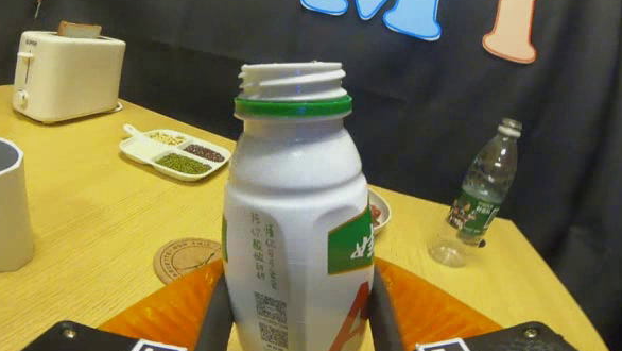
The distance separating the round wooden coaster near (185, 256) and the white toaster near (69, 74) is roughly 46.4 cm.
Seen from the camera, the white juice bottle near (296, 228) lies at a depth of 9.7 cm.
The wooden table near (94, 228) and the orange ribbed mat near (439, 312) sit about 34.0 cm from each other.
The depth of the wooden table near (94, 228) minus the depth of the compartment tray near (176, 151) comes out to -21.0 cm.
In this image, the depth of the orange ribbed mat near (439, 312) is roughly 10.2 cm.
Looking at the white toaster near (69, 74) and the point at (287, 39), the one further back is the point at (287, 39).
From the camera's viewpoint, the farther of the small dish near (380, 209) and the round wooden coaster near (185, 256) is the small dish.
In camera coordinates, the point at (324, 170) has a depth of 9.8 cm.
